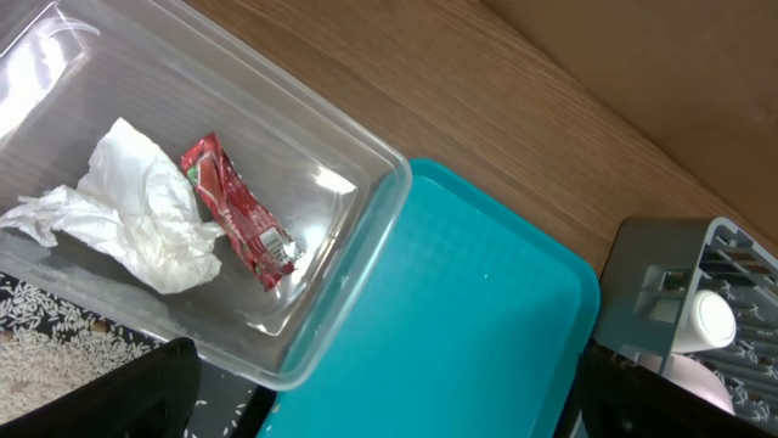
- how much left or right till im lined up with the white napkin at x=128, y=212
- Left by 19.2 centimetres.
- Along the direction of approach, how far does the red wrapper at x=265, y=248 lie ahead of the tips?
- 20.6 centimetres.
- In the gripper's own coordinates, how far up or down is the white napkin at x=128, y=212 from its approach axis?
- Down by 4.8 centimetres.
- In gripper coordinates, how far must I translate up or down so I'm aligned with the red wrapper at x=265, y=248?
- Down by 8.9 centimetres.
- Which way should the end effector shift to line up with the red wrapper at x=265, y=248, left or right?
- Left.
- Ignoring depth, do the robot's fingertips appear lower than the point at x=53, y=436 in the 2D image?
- No.
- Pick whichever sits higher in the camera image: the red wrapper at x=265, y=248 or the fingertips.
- The red wrapper at x=265, y=248.
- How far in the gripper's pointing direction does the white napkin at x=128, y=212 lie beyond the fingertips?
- 18.8 centimetres.
